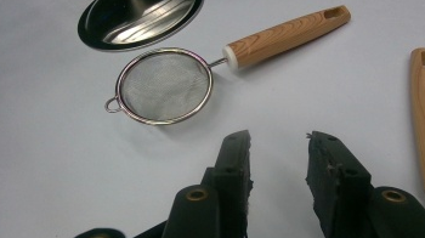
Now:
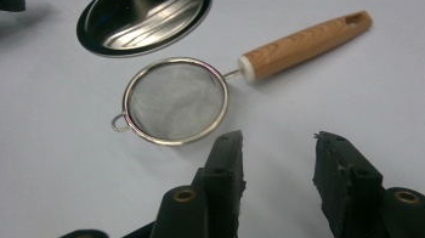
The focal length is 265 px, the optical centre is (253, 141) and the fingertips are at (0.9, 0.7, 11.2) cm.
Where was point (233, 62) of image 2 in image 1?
[219, 52]
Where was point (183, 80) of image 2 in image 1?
[173, 69]
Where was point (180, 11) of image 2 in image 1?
[173, 10]
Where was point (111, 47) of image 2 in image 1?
[109, 43]
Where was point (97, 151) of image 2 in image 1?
[93, 133]
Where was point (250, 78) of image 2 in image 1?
[234, 66]
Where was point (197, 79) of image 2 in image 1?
[185, 68]
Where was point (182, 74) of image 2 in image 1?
[172, 64]
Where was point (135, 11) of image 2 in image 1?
[132, 10]
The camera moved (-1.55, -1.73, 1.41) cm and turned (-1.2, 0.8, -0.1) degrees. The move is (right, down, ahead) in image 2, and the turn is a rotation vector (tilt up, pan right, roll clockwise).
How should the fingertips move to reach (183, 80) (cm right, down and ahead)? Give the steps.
Match in image 1: (173, 69)
Lens distortion: small
Without the rotation = (173, 69) rotated by (1.2, -0.8, 0.1) degrees = (169, 63)
Shift in y = 63 - 80 = -17 px
Pixels from centre = 63 - 141 = -78 px
Depth = (focal length * move down - pixels from centre * move ahead) / shift = (265 * (-1.73) - (-78) * 1.41) / (-17) = (-458.45 - (-109.98)) / (-17) = -348.47 / (-17) = 20.5 cm
Right of the camera = (x - centre x) * depth / focal length = (183 - 253) * 20.5 / 265 = -5.4 cm
Down from the camera = (y - centre y) * depth / focal length = (80 - 141) * 20.5 / 265 = -4.7 cm
Offset = (right, down, depth) - fingertips = (-5.4, -4.7, 20.5) - (0.9, 0.7, 11.2) = (-6.3, -5.4, 9.3) cm
Would the fingertips close on that exact spot? no
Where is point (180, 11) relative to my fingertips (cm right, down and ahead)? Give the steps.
Match in image 1: (173, 10)
Lens distortion: small, but there's too little parallax to triangulate reliably
Depth by eye: about 26.5 cm
Right of the camera = (x - centre x) * depth / focal length = (180 - 253) * 26.5 / 265 = -7.3 cm
Down from the camera = (y - centre y) * depth / focal length = (11 - 141) * 26.5 / 265 = -13.0 cm
Offset = (right, down, depth) - fingertips = (-7.3, -13.0, 26.5) - (0.9, 0.7, 11.2) = (-8.2, -13.7, 15.3) cm
Would the fingertips close on that exact spot? no
